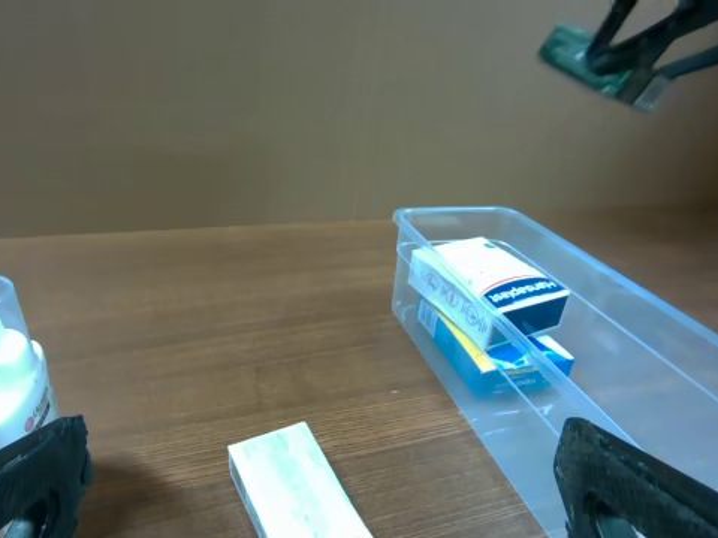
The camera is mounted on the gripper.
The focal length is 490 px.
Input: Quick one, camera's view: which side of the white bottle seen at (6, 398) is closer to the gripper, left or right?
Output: right
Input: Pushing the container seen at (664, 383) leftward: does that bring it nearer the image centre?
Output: yes
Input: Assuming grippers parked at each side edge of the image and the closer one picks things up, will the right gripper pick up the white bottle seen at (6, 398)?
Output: no
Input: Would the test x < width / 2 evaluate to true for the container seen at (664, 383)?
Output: no
